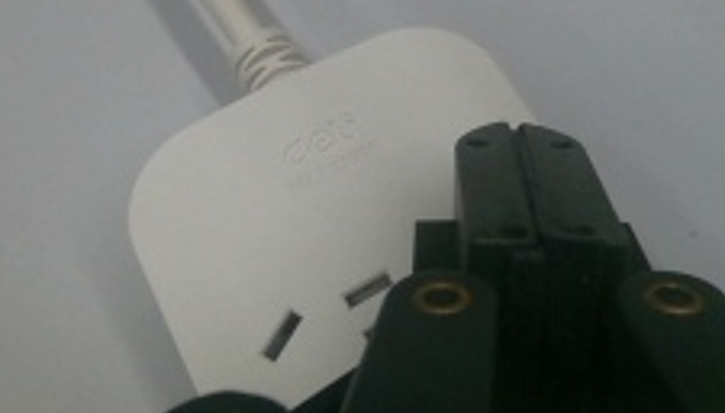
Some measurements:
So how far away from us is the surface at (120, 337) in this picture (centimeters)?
14.0 cm
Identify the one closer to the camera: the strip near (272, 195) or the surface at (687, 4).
The strip near (272, 195)
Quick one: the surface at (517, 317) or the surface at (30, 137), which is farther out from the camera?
The surface at (30, 137)
